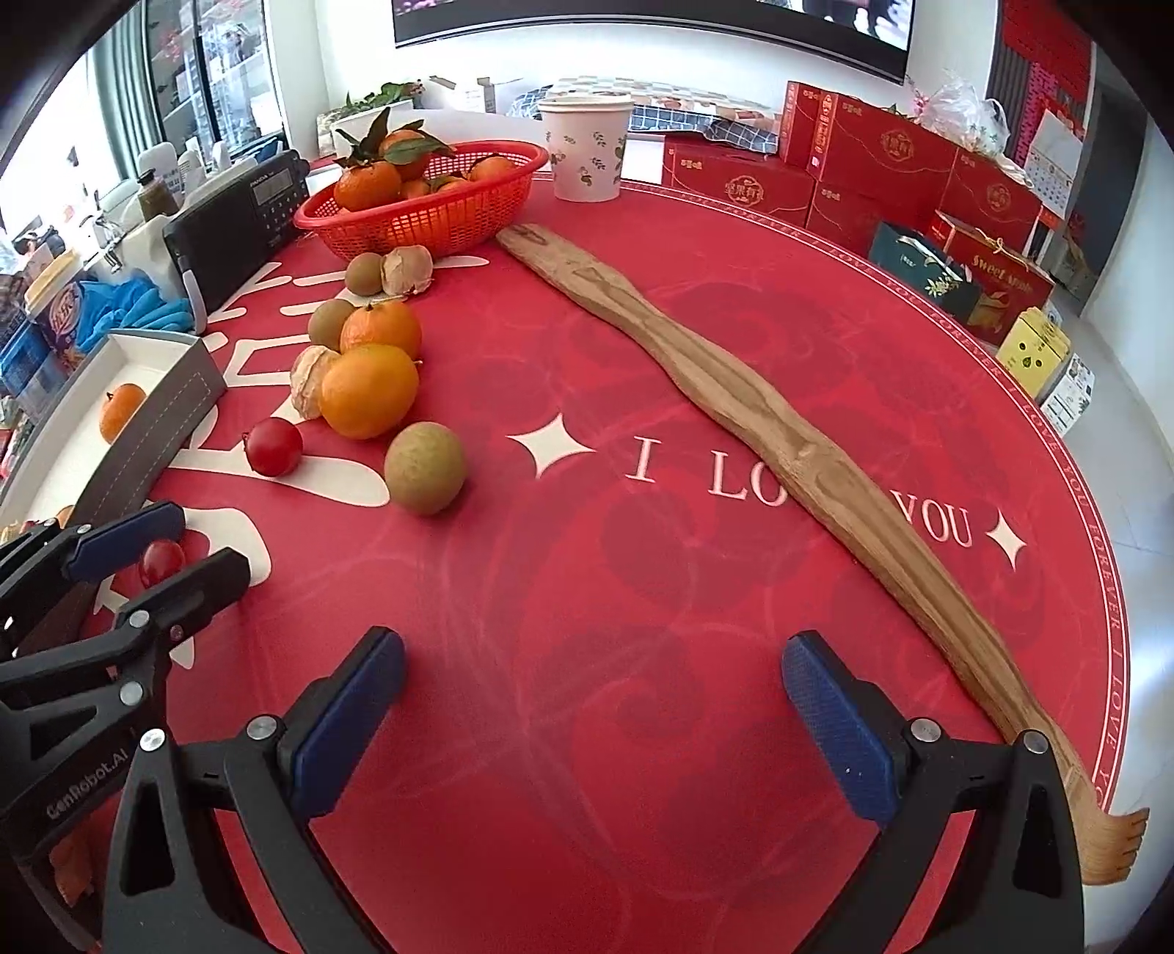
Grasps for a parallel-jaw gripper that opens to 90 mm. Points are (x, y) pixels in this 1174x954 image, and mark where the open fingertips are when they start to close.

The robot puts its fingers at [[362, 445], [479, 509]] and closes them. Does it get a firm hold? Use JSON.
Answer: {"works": false, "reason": "blocked"}

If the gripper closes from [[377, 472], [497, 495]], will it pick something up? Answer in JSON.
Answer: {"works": true}

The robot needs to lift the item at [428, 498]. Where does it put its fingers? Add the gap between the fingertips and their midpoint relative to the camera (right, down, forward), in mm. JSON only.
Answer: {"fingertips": [[365, 519], [500, 452]], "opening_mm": 48, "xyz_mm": [-50, -5, 136]}

